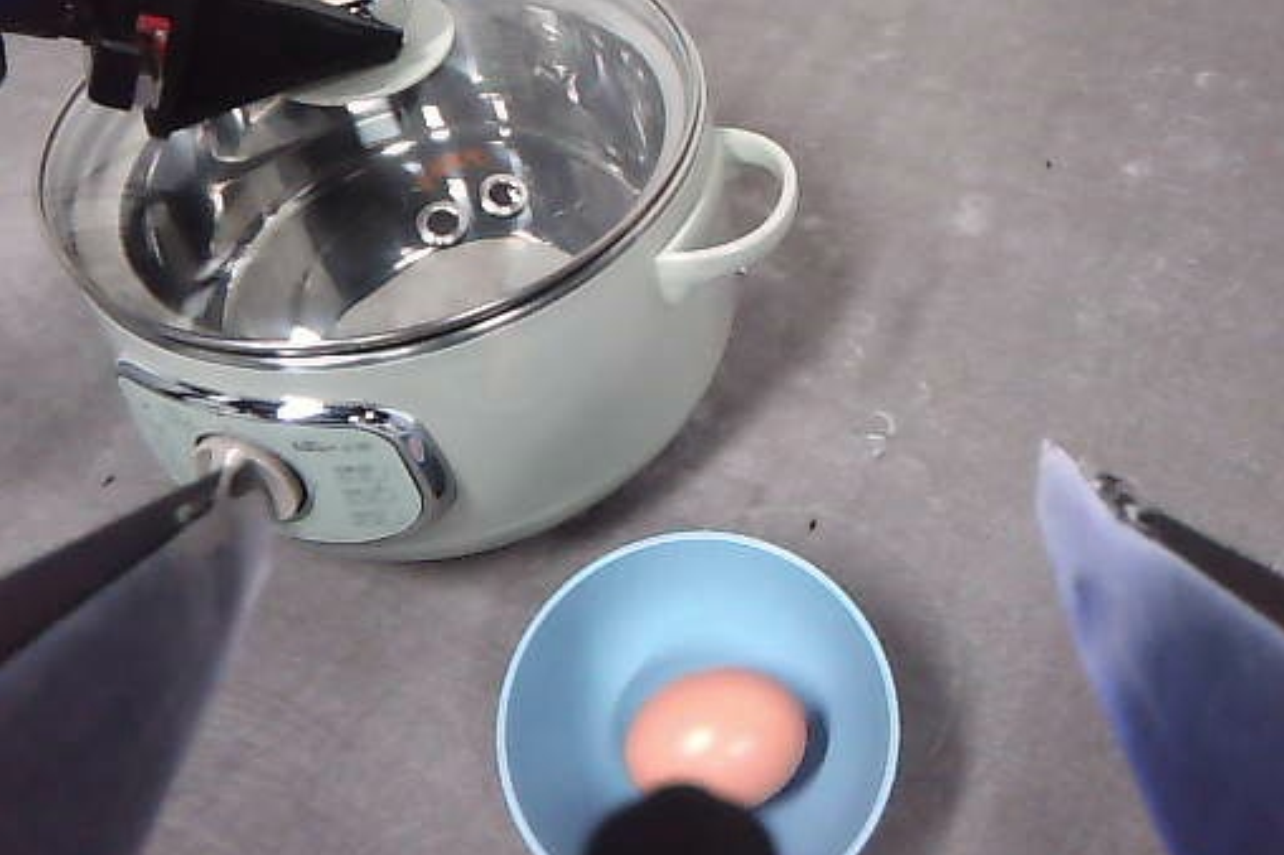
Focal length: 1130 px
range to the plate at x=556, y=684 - 37.0 centimeters.
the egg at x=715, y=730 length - 5.5 centimeters.
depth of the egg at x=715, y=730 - 35.6 centimeters.
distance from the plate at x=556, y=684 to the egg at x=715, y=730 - 5.3 centimeters.
